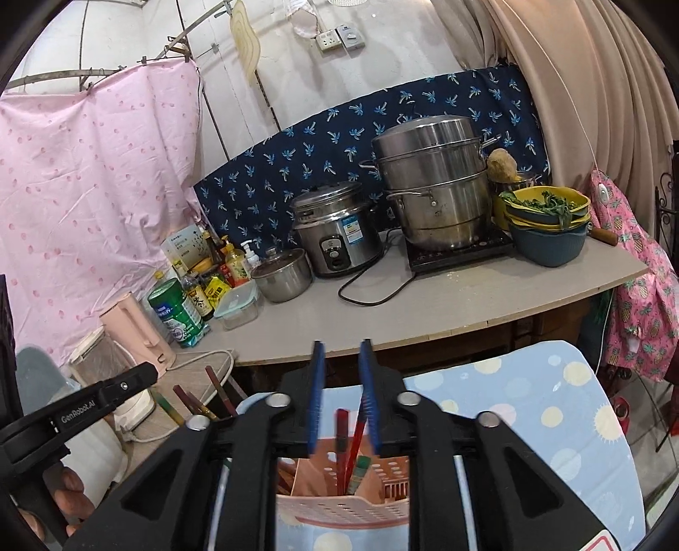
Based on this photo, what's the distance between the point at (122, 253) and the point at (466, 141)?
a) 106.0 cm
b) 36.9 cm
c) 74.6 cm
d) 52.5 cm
a
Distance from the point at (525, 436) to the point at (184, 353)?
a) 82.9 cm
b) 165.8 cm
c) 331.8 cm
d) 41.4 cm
a
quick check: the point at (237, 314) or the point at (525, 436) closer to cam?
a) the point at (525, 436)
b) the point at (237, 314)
a
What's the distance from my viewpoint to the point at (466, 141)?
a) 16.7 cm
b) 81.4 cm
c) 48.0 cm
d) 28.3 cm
c
